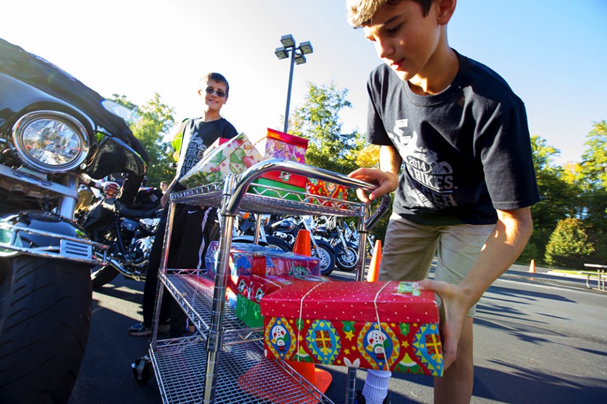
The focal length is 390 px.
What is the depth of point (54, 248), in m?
1.084
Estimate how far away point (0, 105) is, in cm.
119.0
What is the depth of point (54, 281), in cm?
108.6
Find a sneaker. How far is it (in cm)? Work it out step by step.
Position in the image: (147, 330)
Opposite edges: (128, 331), (169, 327)
Apparent span = √((169 − 128)² + (331 − 327)²) = 41 px
Real span ≈ 23.7 cm
Depth = focal length × real span / apparent span = 390 × 23.7 / 41 = 225.4 cm
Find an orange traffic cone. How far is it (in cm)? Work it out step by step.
Position in the image: (306, 367)
Opposite edges: (301, 229), (321, 392)
Apparent span = √((321 − 301)² + (392 − 229)²) = 164 px
Real span ≈ 75.8 cm
Depth = focal length × real span / apparent span = 390 × 75.8 / 164 = 180.3 cm
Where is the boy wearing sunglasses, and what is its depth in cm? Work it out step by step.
Position in the image: (187, 216)
Opposite edges: (149, 334), (219, 74)
Apparent span = √((219 − 149)² + (334 − 74)²) = 269 px
Real span ≈ 148.0 cm
Depth = focal length × real span / apparent span = 390 × 148.0 / 269 = 214.6 cm
